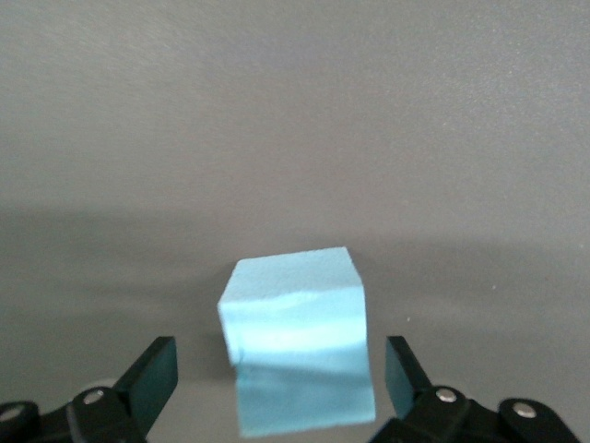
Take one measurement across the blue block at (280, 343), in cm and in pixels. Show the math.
Real size ≈ 5.4 cm
Endpoints: (228, 351), (366, 332)
Size in pixels = √((366 − 228)² + (351 − 332)²) = 139 px
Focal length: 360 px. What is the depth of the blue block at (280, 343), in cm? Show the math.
Distance from the camera = focal length × real size ÷ size in pixels = 360 × 5.4 ÷ 139 = 14.0 cm
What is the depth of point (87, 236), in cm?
18.9
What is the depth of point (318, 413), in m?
0.142
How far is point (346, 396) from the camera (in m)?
0.143
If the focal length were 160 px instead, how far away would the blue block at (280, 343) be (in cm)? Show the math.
Distance from the camera = focal length × real size ÷ size in pixels = 160 × 5.4 ÷ 139 = 6.2 cm
